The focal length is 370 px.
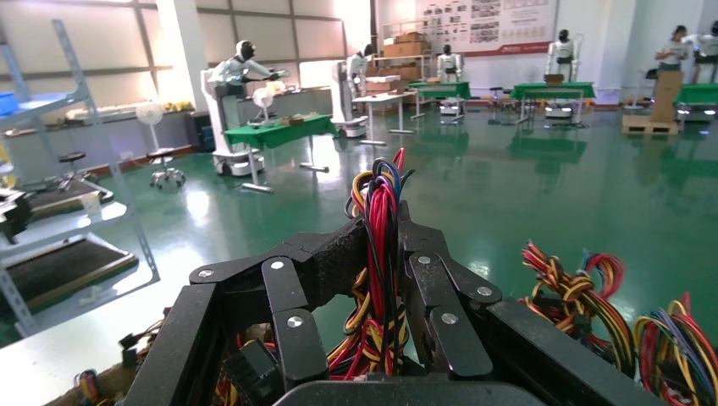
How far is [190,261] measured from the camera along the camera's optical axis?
2.647 meters

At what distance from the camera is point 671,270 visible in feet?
7.474

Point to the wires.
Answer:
(379, 211)

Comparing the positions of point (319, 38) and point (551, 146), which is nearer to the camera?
point (551, 146)

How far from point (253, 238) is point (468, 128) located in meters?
4.590

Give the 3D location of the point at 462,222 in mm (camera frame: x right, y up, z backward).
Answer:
(843, -129, -3094)

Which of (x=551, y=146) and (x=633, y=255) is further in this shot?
(x=551, y=146)

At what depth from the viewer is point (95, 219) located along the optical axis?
154.1 centimetres

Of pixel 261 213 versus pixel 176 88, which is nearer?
pixel 261 213

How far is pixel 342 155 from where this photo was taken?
519.4 cm

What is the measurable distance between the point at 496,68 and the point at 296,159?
5.189 meters

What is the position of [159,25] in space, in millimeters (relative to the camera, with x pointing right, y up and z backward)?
(-3262, 2919, -5894)

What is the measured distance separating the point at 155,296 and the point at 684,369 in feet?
4.013

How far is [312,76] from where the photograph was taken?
8.276 m

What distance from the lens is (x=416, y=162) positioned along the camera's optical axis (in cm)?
471.0

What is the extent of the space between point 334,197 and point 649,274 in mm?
2536

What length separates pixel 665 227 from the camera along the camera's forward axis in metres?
2.739

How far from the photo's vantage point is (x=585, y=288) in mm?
371
